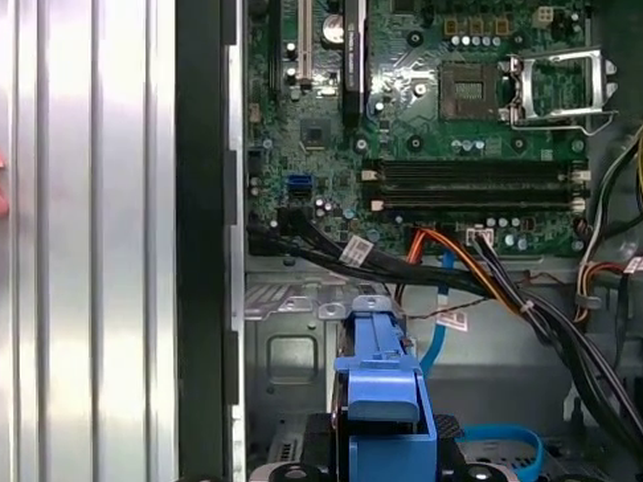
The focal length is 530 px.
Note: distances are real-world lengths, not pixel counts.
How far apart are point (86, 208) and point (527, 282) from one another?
0.34 metres

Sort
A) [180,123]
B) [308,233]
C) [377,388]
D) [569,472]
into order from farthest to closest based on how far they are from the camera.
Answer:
[569,472] > [308,233] > [180,123] > [377,388]

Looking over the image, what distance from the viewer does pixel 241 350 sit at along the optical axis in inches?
9.05

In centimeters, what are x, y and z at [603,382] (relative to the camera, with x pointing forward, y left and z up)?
(29.5, -16.4, -8.2)

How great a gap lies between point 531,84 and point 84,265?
0.36m

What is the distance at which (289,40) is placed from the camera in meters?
0.37

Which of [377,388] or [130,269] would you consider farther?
[130,269]

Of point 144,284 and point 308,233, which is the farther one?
point 144,284

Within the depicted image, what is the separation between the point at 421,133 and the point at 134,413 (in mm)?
301

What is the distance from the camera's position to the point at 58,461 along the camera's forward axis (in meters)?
0.41

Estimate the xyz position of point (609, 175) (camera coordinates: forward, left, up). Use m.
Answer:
(0.371, -0.210, 0.048)

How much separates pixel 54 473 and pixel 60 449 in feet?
0.06

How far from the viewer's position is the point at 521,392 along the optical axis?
0.40 meters

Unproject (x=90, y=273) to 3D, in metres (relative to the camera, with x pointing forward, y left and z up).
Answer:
(0.403, 0.174, -0.024)

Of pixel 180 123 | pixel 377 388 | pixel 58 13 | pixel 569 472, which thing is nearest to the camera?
pixel 377 388

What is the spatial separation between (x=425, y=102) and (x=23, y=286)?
1.086 ft

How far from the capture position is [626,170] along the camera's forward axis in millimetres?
381

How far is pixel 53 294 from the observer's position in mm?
404

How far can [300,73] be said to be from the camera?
36.7 cm

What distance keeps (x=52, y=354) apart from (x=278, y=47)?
0.28 metres

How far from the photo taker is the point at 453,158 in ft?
1.24

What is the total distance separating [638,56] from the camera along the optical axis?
12.71 inches

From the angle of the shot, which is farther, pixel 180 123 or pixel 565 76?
pixel 565 76
